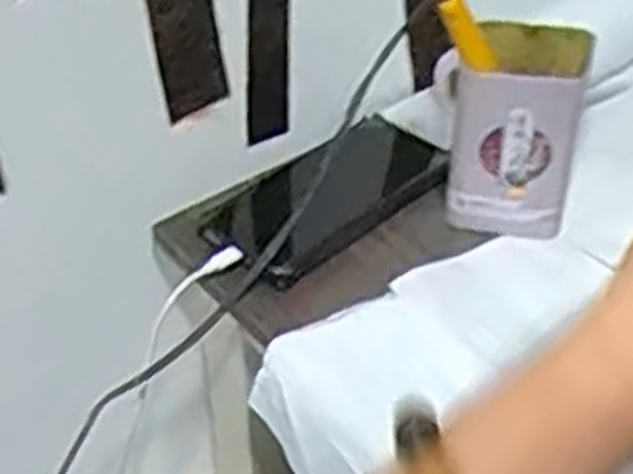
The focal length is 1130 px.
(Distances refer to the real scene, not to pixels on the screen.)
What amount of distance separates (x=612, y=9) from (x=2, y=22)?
46.6 cm

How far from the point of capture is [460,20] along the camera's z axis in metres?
0.62

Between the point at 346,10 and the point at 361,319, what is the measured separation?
21.3 cm

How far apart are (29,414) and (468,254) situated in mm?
319

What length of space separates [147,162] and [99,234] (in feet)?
0.18

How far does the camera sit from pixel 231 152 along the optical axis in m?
0.76

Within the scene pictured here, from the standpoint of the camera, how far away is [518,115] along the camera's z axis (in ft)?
2.17

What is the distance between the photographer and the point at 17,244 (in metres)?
0.69

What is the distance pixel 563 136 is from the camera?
2.200 feet

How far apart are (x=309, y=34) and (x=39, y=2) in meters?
0.20

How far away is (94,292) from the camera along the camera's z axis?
742 millimetres

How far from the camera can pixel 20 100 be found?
2.100ft

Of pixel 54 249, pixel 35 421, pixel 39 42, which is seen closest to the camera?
pixel 39 42

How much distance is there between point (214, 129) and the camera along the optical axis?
747mm

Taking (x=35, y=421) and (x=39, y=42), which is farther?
(x=35, y=421)

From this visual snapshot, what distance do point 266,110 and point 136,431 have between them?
27.3 centimetres

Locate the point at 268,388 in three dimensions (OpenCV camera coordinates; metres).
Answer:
(-0.029, 0.089, 0.663)

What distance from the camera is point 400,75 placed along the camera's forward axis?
82.0cm

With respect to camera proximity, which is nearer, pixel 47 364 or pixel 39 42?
pixel 39 42

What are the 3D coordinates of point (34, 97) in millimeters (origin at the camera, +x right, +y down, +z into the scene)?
(-161, -79, 647)

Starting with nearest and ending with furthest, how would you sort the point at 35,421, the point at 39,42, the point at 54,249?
the point at 39,42
the point at 54,249
the point at 35,421

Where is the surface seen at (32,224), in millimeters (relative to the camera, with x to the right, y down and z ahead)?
(-174, -7, 690)
